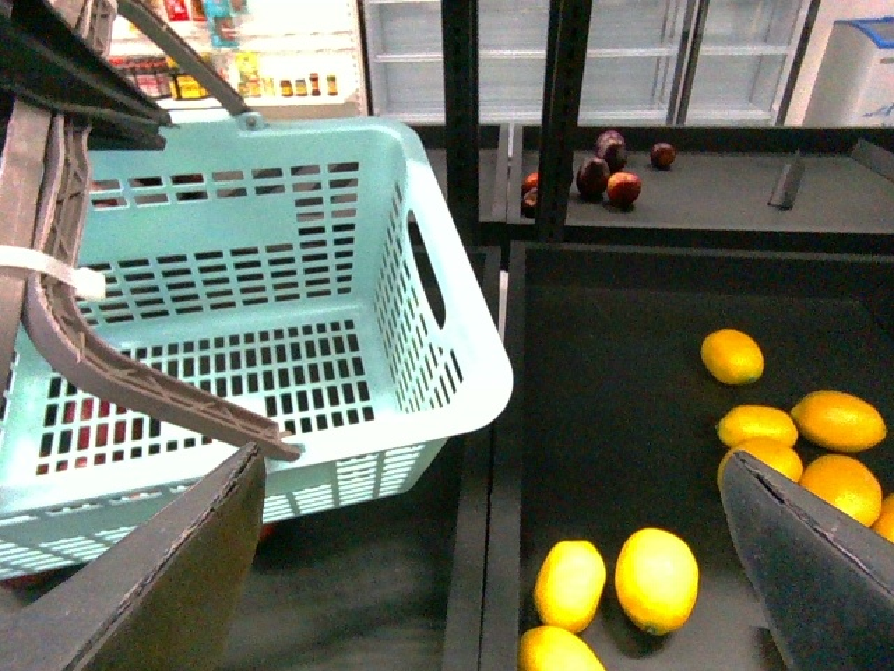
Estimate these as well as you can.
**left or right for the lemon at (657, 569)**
right

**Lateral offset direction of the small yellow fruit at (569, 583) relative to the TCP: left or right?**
right

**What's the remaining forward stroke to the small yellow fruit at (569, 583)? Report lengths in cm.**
22.3

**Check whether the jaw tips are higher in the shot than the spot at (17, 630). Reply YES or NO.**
YES.

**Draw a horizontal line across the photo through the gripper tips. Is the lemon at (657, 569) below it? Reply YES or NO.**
YES.

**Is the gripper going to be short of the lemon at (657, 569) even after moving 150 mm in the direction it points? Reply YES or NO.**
YES.

